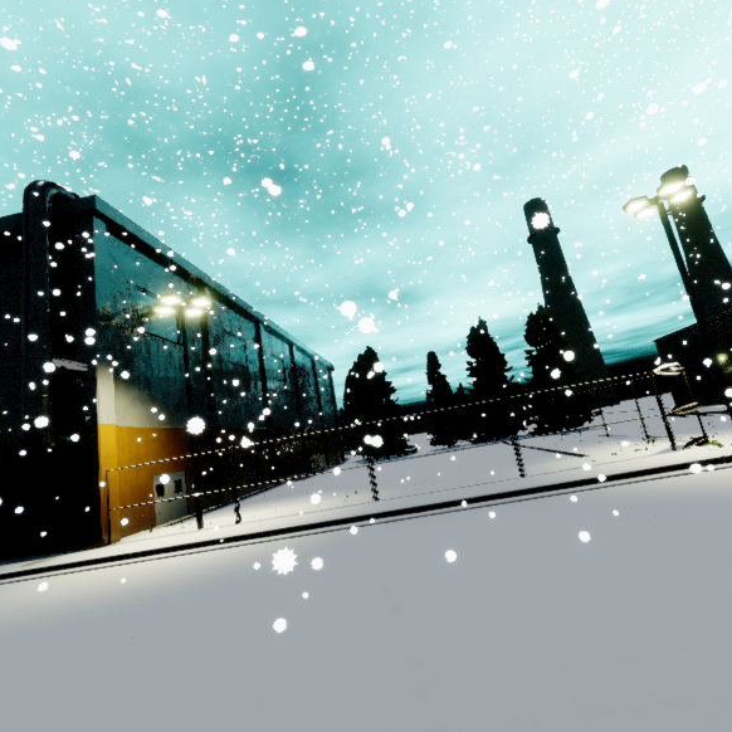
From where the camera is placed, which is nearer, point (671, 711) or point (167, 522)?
point (671, 711)

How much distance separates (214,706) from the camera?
182 inches

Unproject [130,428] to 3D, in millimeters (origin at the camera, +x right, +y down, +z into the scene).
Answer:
(-11521, 3036, 20024)

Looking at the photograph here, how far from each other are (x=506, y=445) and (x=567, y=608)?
30.4 metres

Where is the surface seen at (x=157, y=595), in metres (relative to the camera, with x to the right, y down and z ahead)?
(-4.72, 5.20, 9.39)

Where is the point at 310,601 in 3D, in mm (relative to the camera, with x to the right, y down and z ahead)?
(-986, 4163, 7253)

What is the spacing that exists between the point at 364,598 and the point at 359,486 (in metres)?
16.9

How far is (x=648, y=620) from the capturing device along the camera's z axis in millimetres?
4655

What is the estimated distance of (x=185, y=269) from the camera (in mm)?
26113

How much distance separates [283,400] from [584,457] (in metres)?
31.6

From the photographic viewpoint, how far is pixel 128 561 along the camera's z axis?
1367 centimetres

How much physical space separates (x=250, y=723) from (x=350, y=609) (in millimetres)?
2573

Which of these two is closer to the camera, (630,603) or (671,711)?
(671,711)

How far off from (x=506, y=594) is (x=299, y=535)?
8.34 metres

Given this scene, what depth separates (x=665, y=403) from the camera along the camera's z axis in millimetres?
64948

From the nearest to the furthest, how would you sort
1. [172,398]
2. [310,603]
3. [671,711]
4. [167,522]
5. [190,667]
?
[671,711], [190,667], [310,603], [167,522], [172,398]

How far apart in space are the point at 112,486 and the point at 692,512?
2006cm

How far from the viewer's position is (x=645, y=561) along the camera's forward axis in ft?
20.6

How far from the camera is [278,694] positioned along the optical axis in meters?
4.60

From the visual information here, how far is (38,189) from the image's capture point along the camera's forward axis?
1831 centimetres

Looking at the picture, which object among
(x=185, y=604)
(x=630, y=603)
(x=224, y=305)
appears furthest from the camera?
(x=224, y=305)

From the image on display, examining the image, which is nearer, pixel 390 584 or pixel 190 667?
pixel 190 667

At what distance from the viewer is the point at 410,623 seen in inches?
225
